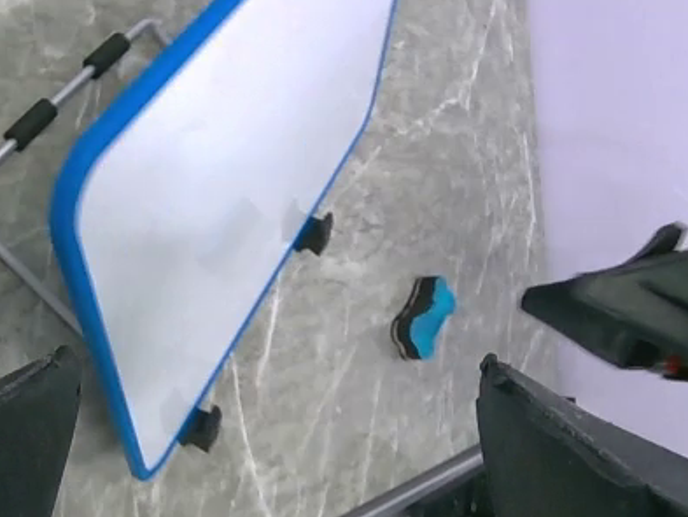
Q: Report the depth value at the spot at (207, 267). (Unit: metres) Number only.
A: 0.279
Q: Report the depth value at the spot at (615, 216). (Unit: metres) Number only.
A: 0.817
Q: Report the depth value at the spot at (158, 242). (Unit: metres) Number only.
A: 0.221
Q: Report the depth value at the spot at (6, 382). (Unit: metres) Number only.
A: 0.119
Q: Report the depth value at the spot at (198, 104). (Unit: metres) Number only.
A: 0.209
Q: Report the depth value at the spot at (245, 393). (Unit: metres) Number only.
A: 0.406
